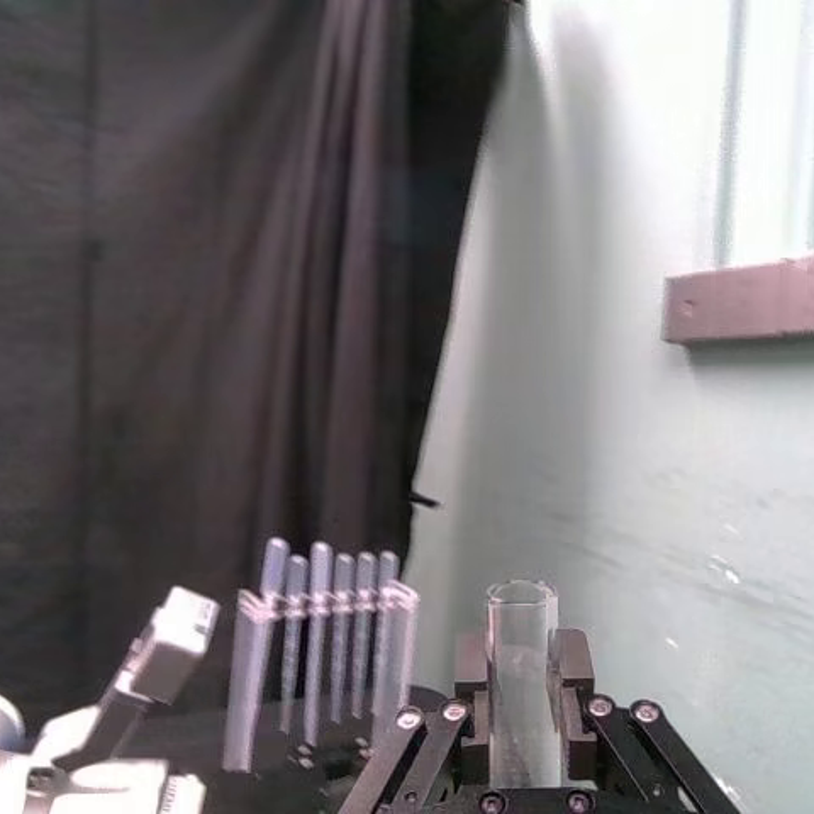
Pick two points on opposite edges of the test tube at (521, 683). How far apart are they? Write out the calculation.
True size ≈ 1.3 cm
Opposite edges: (491, 684), (547, 683)
Size in the image = √((547 - 491)² + (684 - 683)²) = 56 px
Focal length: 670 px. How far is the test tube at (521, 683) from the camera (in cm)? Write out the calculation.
Depth = focal length · true size / size in the image = 670 · 1.3 / 56 = 15.6 cm
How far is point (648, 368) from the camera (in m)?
0.980
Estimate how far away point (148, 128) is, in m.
1.147
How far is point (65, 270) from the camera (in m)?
1.117
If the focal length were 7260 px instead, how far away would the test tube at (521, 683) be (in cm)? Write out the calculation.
Depth = focal length · true size / size in the image = 7260 · 1.3 / 56 = 168.5 cm
